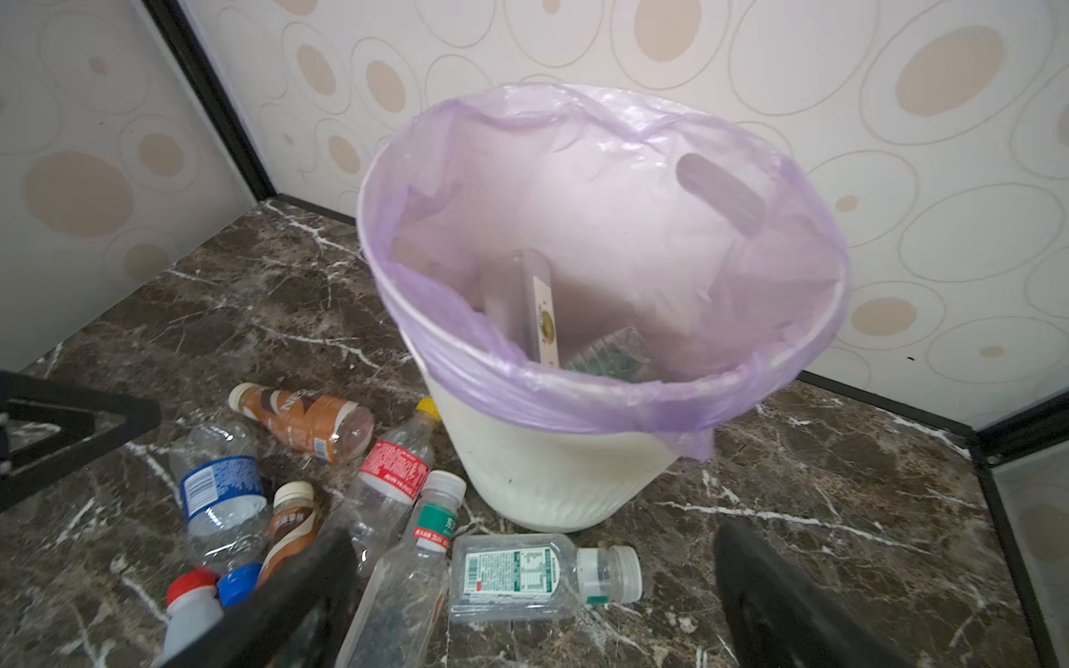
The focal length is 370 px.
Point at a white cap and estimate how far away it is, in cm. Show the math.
Position in the image: (443, 481)
Edges: (426, 480), (465, 488)
Span in the image = √((465 - 426)² + (488 - 480)²) = 40 px
Physical span ≈ 3.8 cm
Depth = focal length · physical span / span in the image = 370 · 3.8 / 40 = 35.1 cm
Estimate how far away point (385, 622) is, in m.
0.28
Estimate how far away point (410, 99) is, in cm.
49.3
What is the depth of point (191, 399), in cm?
44.3
